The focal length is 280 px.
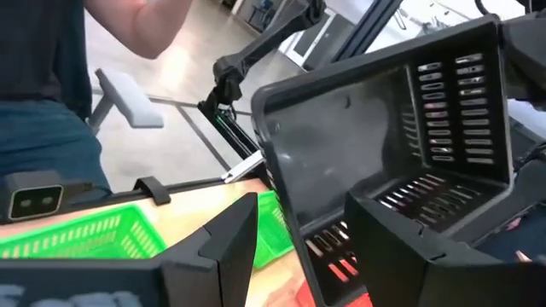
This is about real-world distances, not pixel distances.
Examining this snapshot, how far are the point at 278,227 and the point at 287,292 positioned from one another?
13.7 cm

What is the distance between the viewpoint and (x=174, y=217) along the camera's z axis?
1.434 feet

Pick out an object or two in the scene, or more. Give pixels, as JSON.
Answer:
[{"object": "person", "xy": [51, 76]}]

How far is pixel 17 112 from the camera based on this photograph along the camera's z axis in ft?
1.80

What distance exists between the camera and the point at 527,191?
1.476 ft

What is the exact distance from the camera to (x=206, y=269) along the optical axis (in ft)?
0.17

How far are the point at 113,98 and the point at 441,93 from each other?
0.86m

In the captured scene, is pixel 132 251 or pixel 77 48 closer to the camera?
pixel 132 251

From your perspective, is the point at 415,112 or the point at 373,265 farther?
the point at 415,112

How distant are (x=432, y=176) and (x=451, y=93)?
62 millimetres

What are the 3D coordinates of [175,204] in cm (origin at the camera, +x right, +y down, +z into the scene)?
(-16.5, 8.1, 46.1)

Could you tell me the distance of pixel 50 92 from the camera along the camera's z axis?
61.7cm

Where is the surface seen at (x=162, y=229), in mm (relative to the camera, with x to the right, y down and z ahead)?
(-164, 109, 404)

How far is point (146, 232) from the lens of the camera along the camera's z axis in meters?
0.35

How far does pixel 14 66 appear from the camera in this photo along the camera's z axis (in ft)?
1.72

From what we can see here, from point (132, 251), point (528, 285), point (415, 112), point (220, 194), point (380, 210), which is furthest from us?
point (220, 194)

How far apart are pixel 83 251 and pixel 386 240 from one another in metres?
0.36

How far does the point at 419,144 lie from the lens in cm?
21.6
